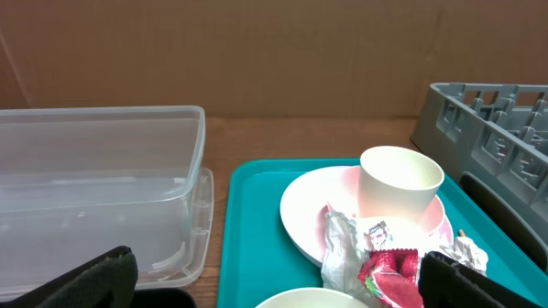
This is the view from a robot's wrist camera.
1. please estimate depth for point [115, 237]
0.251 m
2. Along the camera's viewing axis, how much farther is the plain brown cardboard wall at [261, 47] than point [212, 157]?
0.071 m
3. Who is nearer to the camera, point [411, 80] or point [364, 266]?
Point [364, 266]
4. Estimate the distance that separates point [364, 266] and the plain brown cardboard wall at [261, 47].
0.447 m
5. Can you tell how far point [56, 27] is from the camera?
0.514 m
